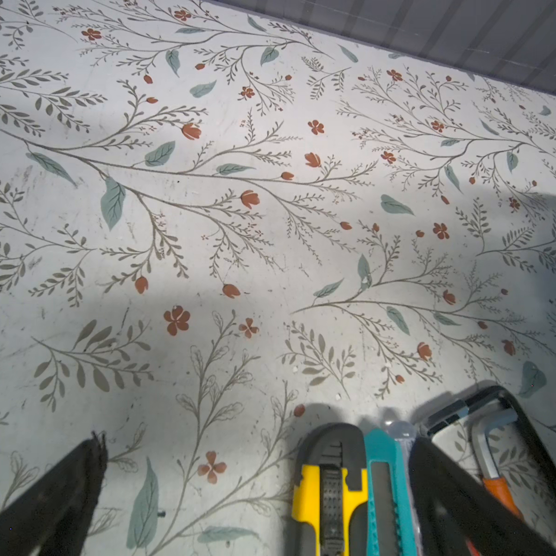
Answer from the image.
What move in the gripper's own frame would carry the fingertips to the yellow knife at 331,491 (m)? Round it. Use signs: + is right and down and forward.
(+0.04, +0.08, +0.04)
